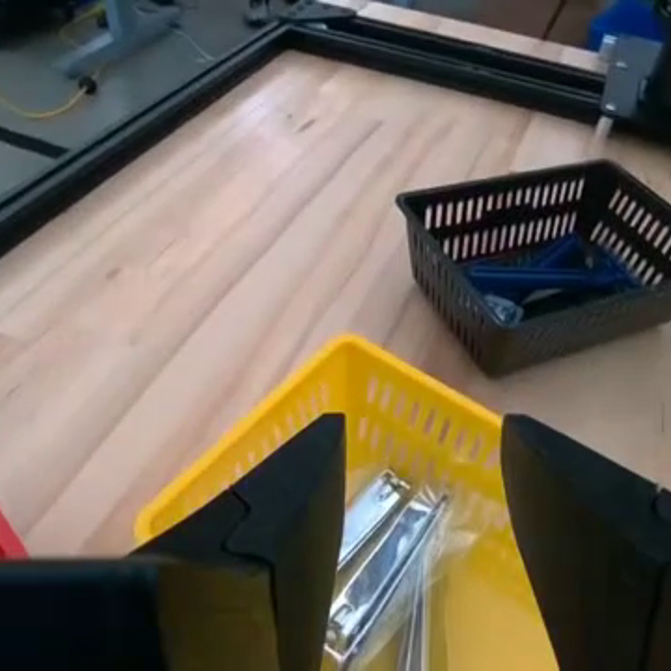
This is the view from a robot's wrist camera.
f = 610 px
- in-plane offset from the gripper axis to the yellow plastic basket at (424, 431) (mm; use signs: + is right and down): +10, +61
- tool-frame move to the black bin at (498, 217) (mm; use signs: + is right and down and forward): +65, -2, +271
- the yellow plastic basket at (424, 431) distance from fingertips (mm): 135
